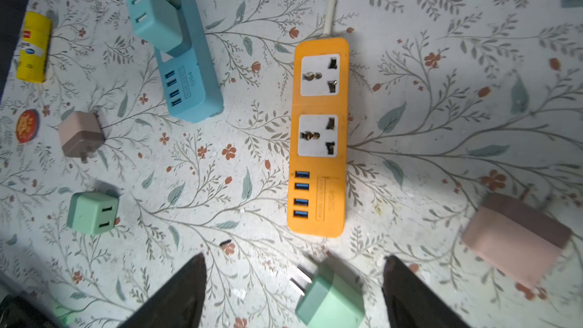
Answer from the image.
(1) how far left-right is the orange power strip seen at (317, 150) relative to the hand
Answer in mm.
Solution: 21 millimetres to the right, more or less.
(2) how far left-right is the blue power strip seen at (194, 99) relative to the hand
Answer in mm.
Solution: 101 millimetres to the left, more or less.
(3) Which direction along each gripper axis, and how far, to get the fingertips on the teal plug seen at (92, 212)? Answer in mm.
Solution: In the tool frame, the offset from the fingertips to the teal plug seen at (92, 212) is 238 millimetres to the left, 95 millimetres down and 135 millimetres forward.
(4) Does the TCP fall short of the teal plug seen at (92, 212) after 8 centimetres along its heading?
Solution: Yes
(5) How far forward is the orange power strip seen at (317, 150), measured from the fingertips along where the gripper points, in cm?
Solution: About 10.0 centimetres along the axis.
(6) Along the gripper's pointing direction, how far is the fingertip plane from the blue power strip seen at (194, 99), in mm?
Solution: The blue power strip seen at (194, 99) is 157 millimetres ahead.
